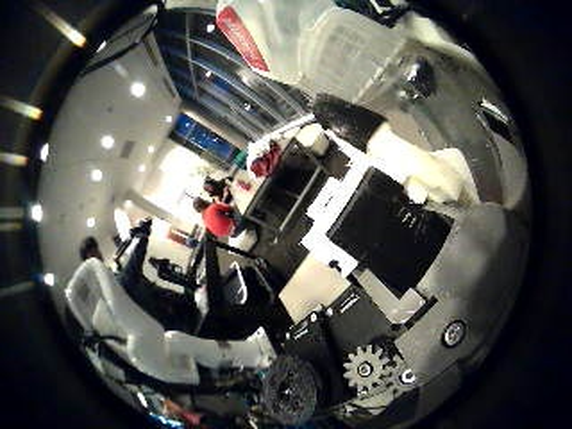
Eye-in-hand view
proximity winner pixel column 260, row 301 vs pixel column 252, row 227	pixel column 260, row 301
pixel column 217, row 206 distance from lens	1.51 metres
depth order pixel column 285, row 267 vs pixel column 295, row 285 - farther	pixel column 285, row 267
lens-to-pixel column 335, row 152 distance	1.64 metres
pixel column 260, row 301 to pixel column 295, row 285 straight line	0.43 metres
